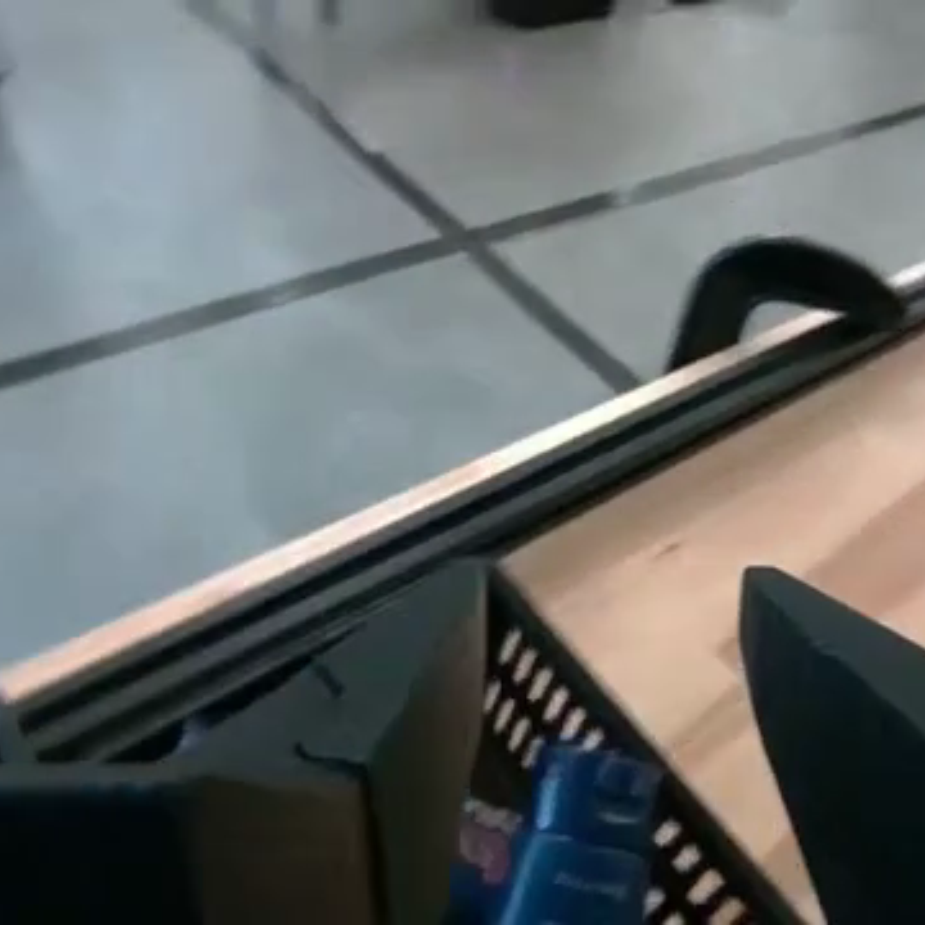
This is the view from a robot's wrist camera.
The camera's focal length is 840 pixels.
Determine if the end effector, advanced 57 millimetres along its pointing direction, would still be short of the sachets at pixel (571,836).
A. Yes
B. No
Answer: B. No
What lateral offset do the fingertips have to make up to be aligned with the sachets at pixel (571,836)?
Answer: left: 3 millimetres
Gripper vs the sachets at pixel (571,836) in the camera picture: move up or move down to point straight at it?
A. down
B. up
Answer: A. down
